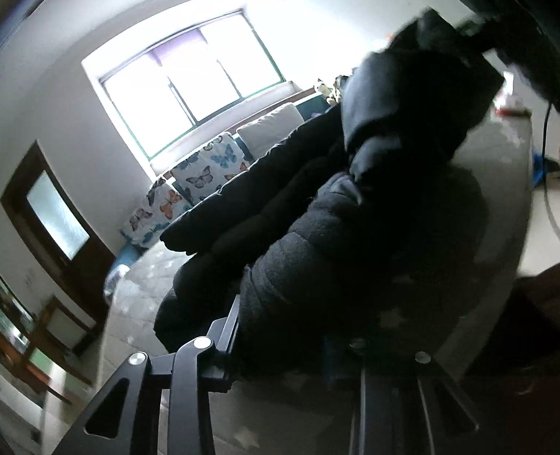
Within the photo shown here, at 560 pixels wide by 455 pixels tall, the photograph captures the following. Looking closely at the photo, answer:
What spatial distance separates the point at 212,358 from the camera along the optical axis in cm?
6.8

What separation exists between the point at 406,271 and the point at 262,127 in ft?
6.99

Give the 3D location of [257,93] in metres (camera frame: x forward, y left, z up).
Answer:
(2.815, 0.319, 1.923)

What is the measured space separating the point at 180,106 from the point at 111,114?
995mm

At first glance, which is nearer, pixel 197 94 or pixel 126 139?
pixel 126 139

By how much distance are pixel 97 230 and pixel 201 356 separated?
2.43 m

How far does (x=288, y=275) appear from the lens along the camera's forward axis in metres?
0.10

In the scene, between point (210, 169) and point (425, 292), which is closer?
point (425, 292)

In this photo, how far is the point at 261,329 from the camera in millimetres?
93

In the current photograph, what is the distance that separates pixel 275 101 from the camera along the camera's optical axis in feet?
9.51

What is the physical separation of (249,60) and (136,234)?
110.14 inches

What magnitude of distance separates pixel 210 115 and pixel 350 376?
3.15 metres

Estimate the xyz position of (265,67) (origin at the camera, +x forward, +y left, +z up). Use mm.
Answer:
(2786, 216, 2427)

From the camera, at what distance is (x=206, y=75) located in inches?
96.05

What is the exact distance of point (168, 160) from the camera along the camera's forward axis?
245.0 centimetres

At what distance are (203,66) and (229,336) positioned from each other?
3371 millimetres

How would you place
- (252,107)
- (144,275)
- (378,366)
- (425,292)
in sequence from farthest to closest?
(252,107) > (144,275) > (425,292) > (378,366)

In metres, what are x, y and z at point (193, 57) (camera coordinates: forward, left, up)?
(2.251, 1.170, 2.338)

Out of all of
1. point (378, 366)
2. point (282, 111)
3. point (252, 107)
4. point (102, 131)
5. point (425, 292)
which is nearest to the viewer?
point (378, 366)

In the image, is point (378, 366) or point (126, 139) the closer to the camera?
point (378, 366)

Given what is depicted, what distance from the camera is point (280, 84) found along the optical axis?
113.84 inches

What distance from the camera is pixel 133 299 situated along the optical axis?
447 millimetres

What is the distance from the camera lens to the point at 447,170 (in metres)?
0.23
